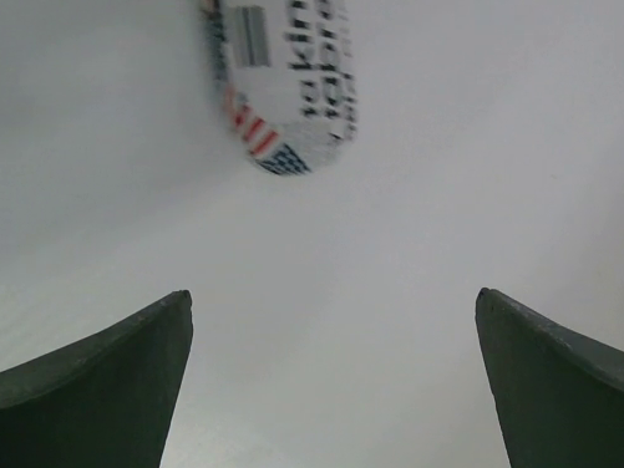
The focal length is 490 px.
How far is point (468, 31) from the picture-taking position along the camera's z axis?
1.013ft

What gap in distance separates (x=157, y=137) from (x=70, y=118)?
0.111 ft

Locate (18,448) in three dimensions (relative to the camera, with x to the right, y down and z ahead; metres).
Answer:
(-0.043, 0.032, 0.072)

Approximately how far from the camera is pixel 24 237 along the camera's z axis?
0.629ft

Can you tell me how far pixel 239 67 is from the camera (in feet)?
0.674

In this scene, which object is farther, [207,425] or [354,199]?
[354,199]

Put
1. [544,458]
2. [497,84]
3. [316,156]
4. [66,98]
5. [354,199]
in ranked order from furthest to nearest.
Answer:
[497,84], [354,199], [316,156], [66,98], [544,458]

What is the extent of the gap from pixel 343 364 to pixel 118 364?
18.0 centimetres

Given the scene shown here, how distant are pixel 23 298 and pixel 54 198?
1.59 inches

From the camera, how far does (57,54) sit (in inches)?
7.70

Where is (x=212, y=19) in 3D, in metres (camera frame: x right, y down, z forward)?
(-0.043, -0.092, 0.213)

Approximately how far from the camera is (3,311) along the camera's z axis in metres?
0.189

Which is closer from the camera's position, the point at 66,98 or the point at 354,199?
the point at 66,98

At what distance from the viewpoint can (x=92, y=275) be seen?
0.668ft

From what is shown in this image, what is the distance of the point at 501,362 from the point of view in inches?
5.01

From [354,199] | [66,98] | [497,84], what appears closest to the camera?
[66,98]

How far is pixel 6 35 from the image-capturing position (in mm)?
187

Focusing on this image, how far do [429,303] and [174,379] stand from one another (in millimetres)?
197

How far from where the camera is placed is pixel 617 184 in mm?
404

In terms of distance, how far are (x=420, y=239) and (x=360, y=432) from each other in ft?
0.390

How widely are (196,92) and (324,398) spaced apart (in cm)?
16.9

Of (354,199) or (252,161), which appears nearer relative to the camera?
(252,161)

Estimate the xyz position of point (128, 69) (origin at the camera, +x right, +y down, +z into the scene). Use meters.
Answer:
(-0.077, -0.069, 0.209)
